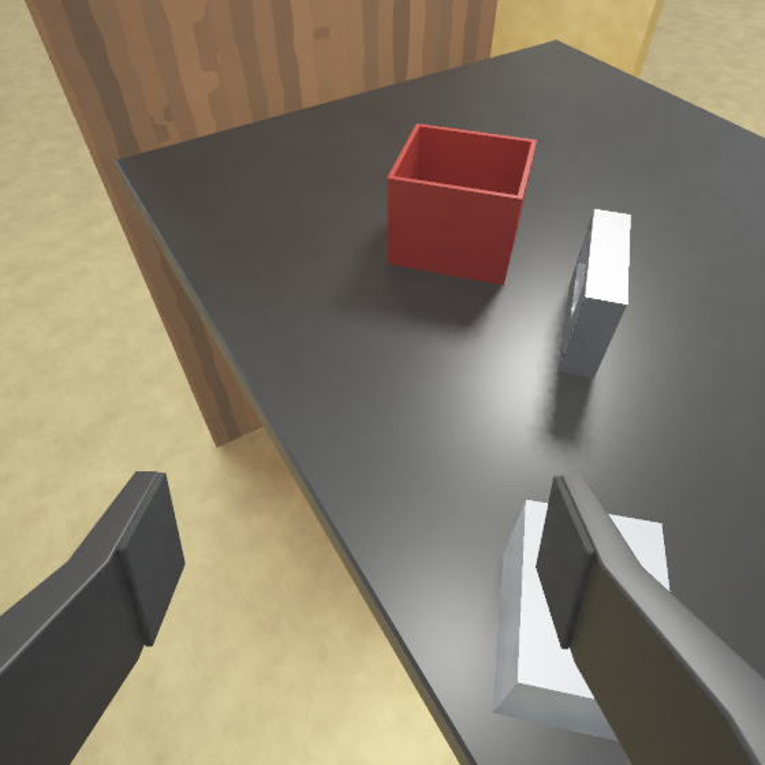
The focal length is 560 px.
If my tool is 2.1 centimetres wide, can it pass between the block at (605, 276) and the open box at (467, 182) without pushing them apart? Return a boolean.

True

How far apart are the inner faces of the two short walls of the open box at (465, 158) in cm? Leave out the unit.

8.0

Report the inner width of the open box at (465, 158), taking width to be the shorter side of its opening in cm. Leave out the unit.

7.0

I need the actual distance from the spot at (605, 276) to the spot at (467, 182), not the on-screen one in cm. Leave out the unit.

16.0

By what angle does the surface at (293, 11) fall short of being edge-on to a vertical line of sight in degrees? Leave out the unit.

0

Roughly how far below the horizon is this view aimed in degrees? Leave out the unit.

51

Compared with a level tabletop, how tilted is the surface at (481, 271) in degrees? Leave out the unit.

90

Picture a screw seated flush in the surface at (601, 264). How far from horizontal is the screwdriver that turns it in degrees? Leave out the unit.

90

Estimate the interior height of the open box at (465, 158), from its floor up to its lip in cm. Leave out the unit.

6.6

